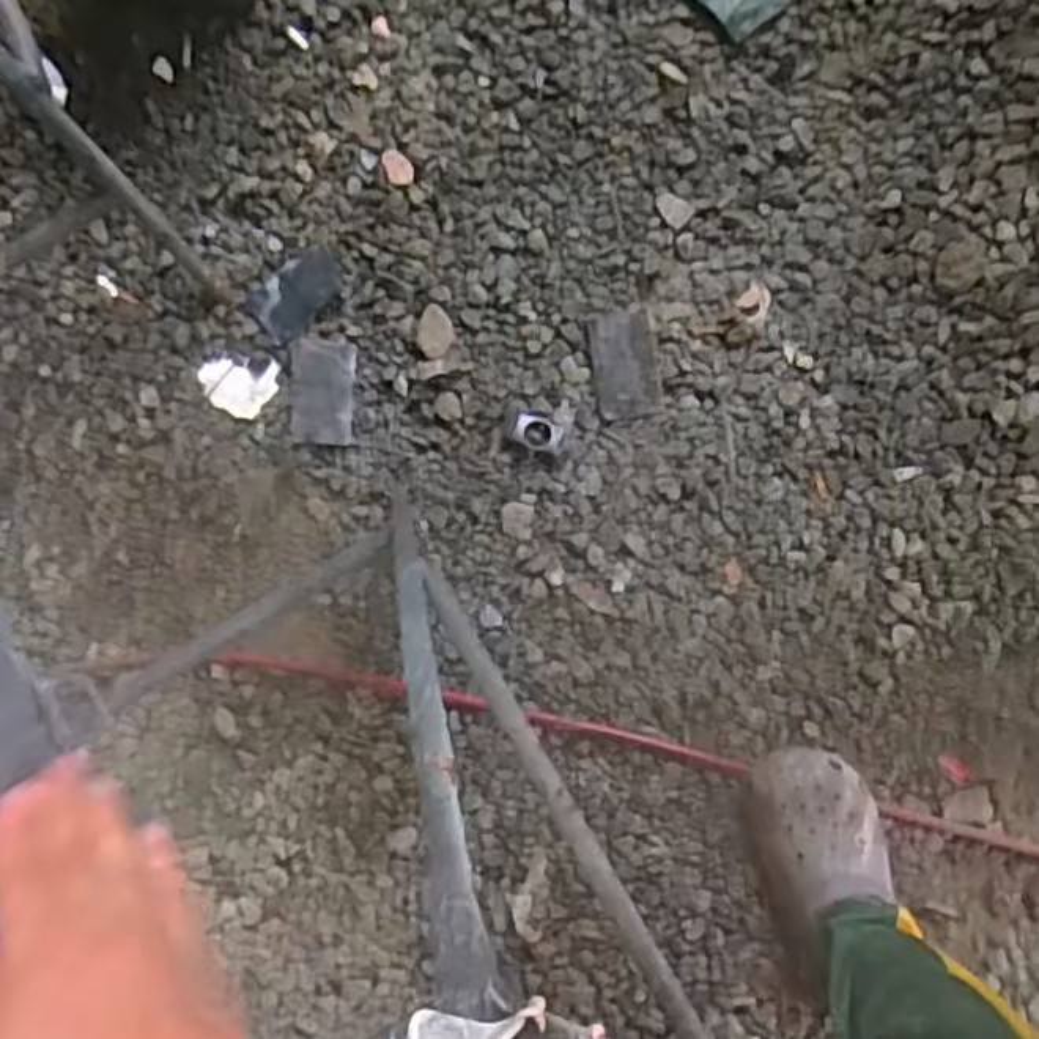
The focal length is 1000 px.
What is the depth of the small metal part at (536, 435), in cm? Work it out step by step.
Edge pixels: (512, 424), (562, 441)
Real size ≈ 5.9 cm
Size in pixels = √((562 - 512)² + (441 - 424)²) = 53 px
Depth = focal length × real size / size in pixels = 1000 × 5.9 / 53 = 111.3 cm
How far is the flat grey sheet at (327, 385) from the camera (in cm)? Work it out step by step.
Edge pixels: (324, 339), (320, 445)
Real size ≈ 12.1 cm
Size in pixels = √((324 - 320)² + (445 - 339)²) = 106 px
Depth = focal length × real size / size in pixels = 1000 × 12.1 / 106 = 114.2 cm
